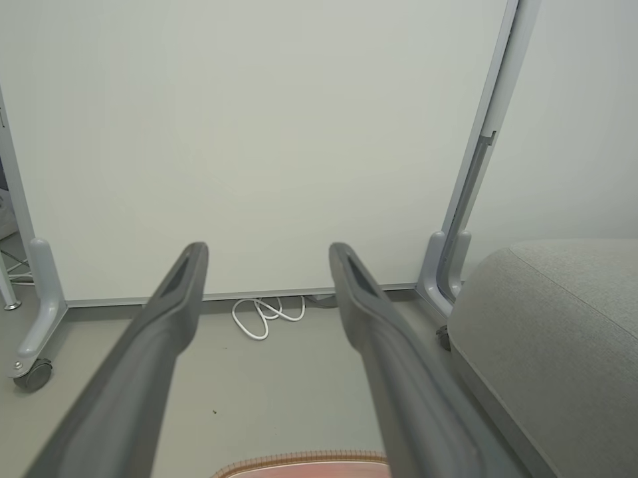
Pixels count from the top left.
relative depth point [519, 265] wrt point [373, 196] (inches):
-7.9
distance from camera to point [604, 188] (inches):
37.9
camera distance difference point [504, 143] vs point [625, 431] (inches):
16.6
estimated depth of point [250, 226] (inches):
28.9
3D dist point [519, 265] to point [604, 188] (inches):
24.5
